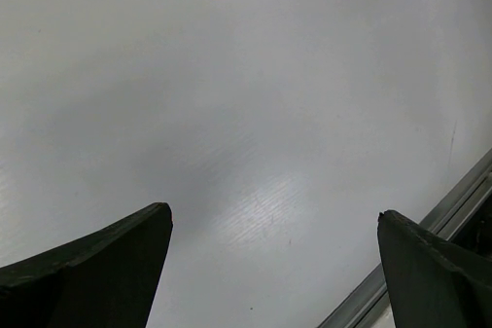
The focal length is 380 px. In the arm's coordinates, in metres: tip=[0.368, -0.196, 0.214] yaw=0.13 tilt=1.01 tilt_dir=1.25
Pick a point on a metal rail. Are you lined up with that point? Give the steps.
Metal rail: at (365, 299)
Where the gripper would land, going straight down: (142, 188)
Gap right in the image ≈ 0.271 m
Gap up in the image ≈ -0.145 m
Image right, in the arm's axes = (cos(yaw), sin(yaw)) = (cos(0.13), sin(0.13)) = (0.992, 0.130)
Image up, in the arm's axes = (-sin(yaw), cos(yaw)) = (-0.130, 0.992)
Move = gap right × image right + gap up × image up = 0.271 × (0.992, 0.130) + (-0.145) × (-0.130, 0.992) = (0.288, -0.109) m
Goal = tip + move = (0.368, -0.196) + (0.288, -0.109) = (0.656, -0.305) m
Distance to move = √(0.288² + (-0.109)²) = 0.308 m
Lined up (within 0.02 m)? 0.308 ≥ 0.02, so no
